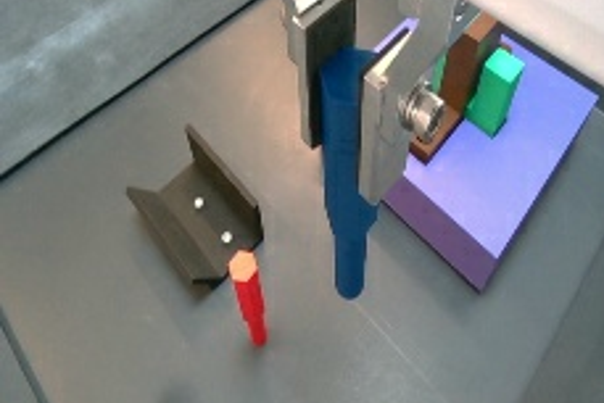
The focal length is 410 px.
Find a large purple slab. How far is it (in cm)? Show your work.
Pixel: (470, 204)
Edge pixels: (433, 246), (543, 63)
Size in the image = √((543 - 433)² + (246 - 63)²) = 214 px
Actual size ≈ 23.0 cm
Depth = focal length × actual size / size in the image = 410 × 23.0 / 214 = 44.1 cm
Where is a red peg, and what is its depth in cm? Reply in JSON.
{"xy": [243, 275], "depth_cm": 31.7}
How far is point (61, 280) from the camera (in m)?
0.427
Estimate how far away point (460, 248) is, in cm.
41.0
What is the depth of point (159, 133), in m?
0.519
